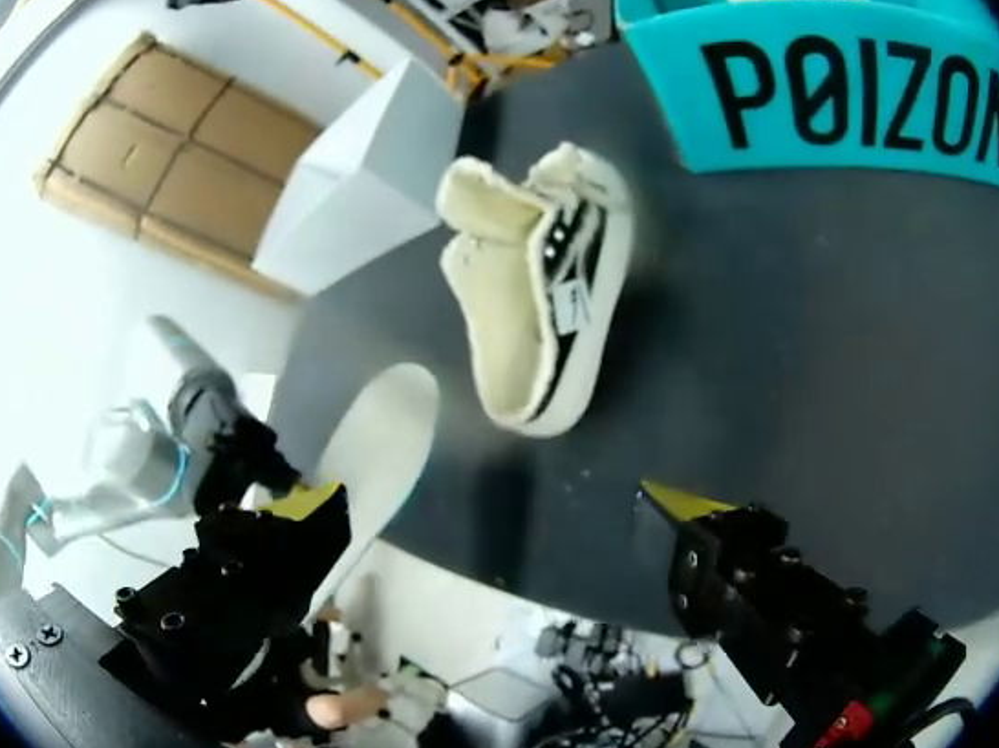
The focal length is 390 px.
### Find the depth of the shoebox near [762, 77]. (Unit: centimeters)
16.0

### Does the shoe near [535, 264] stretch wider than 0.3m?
No

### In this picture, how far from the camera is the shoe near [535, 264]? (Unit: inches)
9.2

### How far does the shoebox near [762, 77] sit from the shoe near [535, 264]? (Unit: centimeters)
21.4

